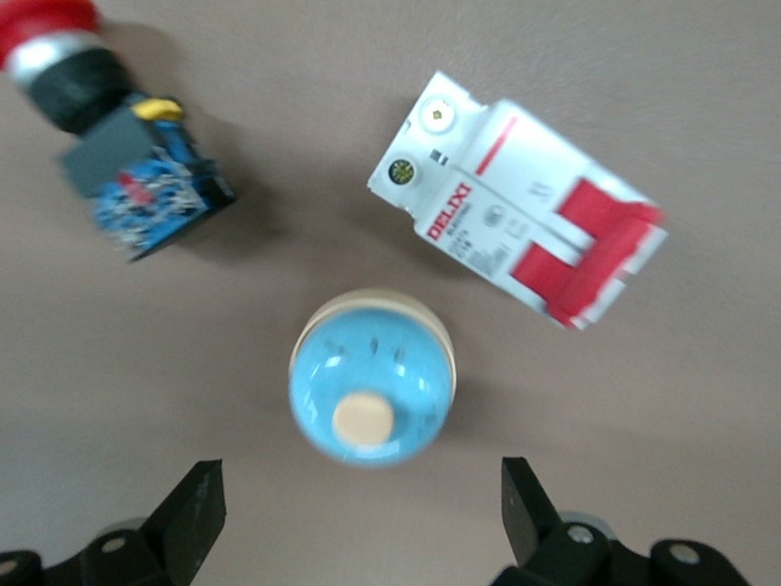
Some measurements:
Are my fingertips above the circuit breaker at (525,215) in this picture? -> No.
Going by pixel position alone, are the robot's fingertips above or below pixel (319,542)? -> In the picture, the robot's fingertips are above pixel (319,542).
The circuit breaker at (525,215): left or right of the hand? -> I'd say right.
